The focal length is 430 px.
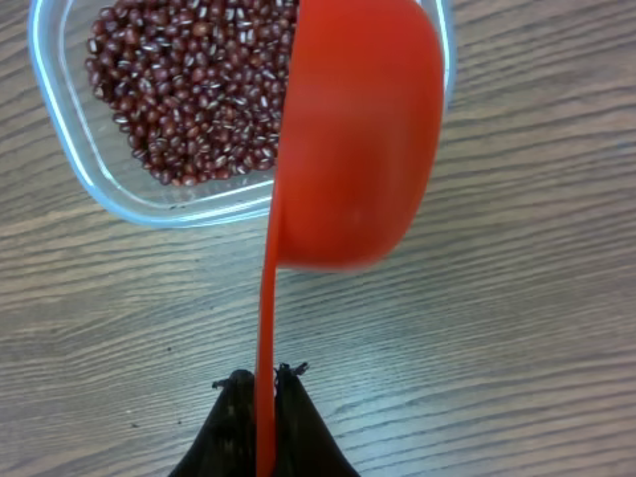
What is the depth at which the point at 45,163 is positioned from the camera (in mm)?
238

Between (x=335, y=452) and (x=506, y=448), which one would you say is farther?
(x=506, y=448)

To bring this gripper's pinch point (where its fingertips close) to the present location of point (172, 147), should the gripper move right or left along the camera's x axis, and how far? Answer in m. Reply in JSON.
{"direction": "left", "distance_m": 0.062}

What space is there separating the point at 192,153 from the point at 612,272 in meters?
0.243

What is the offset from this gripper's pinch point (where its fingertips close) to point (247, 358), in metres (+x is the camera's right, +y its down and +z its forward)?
(-0.035, 0.042, 0.175)

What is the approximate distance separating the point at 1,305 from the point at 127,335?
0.086 meters

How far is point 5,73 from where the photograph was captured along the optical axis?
0.226 meters

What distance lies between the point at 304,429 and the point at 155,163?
0.172m

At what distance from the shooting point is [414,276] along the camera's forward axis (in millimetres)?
259

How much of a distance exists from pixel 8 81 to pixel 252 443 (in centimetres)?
26.3

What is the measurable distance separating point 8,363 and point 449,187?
0.304 meters

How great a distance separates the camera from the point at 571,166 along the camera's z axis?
246mm

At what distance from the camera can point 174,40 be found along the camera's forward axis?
0.191 m

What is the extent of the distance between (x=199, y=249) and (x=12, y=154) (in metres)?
0.125

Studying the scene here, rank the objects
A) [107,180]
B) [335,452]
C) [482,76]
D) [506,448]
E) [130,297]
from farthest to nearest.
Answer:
[506,448] → [130,297] → [482,76] → [107,180] → [335,452]

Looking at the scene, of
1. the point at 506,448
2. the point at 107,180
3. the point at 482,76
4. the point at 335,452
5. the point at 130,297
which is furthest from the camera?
the point at 506,448

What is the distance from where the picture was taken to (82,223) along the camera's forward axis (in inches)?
9.74

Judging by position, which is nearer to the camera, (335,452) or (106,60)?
(335,452)

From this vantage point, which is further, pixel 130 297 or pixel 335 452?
pixel 130 297

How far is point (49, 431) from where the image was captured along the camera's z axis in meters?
0.281

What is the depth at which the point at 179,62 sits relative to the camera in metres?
0.195

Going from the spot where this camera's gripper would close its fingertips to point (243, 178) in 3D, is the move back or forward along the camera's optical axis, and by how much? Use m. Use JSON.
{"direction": "forward", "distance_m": 0.119}

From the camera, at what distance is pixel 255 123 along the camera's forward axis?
0.209 meters

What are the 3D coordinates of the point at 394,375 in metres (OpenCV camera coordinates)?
(0.047, 0.085, 0.273)

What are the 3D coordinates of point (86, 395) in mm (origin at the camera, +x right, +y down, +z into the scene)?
(-156, 106, 275)

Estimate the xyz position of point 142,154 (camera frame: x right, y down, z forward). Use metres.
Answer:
(-0.085, -0.041, 0.201)

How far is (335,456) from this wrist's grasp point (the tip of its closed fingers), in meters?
0.036
